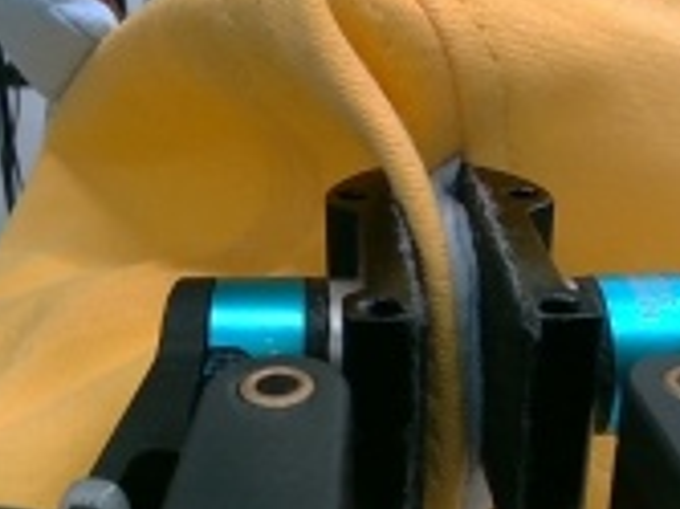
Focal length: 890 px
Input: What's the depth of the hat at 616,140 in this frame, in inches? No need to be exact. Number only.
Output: 5
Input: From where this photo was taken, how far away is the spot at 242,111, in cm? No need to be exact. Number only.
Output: 13
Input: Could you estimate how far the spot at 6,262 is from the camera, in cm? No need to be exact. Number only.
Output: 14
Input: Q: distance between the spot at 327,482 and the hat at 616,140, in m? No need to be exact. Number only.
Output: 0.09
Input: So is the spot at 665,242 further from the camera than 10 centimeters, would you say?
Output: Yes.
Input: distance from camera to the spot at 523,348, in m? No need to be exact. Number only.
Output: 0.08
